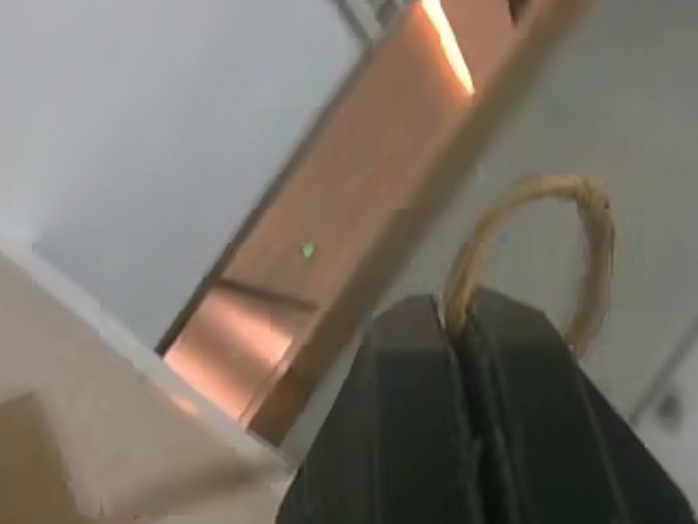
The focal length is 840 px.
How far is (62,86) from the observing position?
87.3 centimetres

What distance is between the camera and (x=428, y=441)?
64mm

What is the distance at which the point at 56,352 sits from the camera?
0.74 m

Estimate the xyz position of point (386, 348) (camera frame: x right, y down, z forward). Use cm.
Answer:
(0.3, 0.8, 7.6)

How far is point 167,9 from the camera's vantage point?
3.054 ft

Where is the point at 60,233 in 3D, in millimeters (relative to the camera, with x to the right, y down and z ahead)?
(-344, -35, 1010)

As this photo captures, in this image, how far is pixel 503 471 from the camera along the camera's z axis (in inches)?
2.45

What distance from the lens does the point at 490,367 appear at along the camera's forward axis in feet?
0.24

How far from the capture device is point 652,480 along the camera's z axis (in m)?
0.06

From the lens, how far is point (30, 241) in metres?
0.97

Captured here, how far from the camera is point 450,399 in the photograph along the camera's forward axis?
0.227 feet
